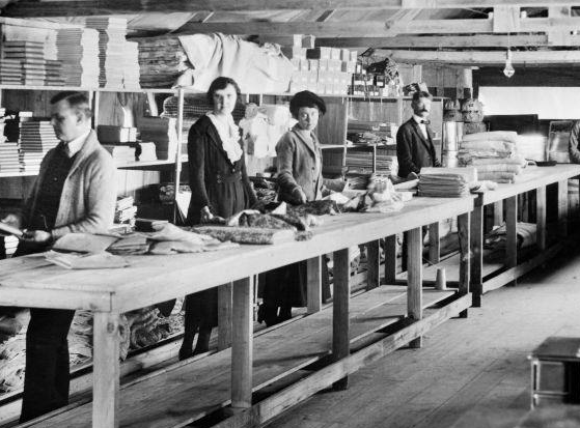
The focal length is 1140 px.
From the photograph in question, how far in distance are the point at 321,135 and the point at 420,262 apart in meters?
4.74

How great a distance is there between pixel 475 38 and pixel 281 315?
16.1 ft

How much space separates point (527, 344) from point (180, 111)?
3.14 m

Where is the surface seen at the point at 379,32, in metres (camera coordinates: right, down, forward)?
(0.79, -1.61, 10.17)

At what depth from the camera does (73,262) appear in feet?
16.3

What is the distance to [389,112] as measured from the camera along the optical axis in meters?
14.9

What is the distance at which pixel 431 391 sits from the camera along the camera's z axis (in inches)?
273

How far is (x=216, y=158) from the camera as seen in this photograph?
7577mm

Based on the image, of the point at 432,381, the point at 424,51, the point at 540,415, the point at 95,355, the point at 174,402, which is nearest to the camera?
the point at 540,415

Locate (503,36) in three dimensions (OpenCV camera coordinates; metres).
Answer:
(2.44, -2.02, 12.98)

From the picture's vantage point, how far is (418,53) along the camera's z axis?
15222 mm

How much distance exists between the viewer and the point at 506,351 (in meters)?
8.12

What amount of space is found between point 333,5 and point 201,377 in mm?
3232

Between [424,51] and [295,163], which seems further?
[424,51]

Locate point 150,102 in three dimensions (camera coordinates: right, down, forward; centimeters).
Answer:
(-113, -91, 939)

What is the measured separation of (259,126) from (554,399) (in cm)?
677

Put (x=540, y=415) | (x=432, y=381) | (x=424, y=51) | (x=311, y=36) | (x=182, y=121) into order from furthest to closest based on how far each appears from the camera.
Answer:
1. (x=424, y=51)
2. (x=311, y=36)
3. (x=182, y=121)
4. (x=432, y=381)
5. (x=540, y=415)

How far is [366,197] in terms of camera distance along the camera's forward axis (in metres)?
7.76

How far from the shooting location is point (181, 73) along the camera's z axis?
905cm

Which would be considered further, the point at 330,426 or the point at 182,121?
the point at 182,121

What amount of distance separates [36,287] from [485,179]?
7072 mm

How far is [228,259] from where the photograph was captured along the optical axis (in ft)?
17.4

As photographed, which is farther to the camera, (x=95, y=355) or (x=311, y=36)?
(x=311, y=36)
